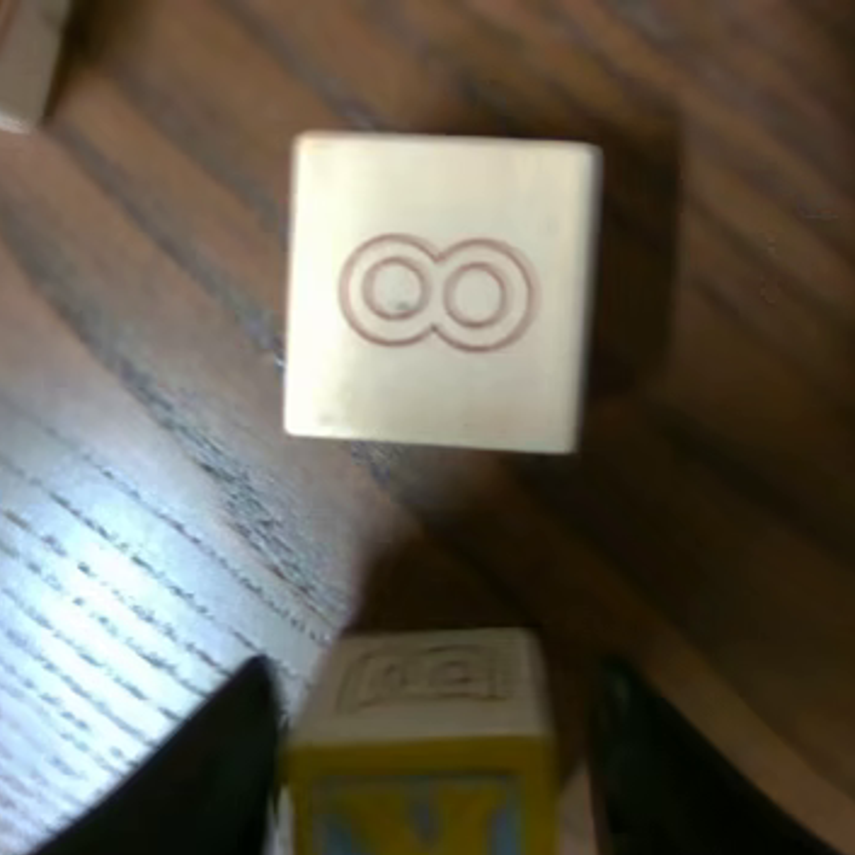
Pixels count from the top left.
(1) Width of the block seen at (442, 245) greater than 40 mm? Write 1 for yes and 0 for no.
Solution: 0
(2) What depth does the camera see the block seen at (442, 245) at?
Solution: It's roughly 77 mm from the lens.
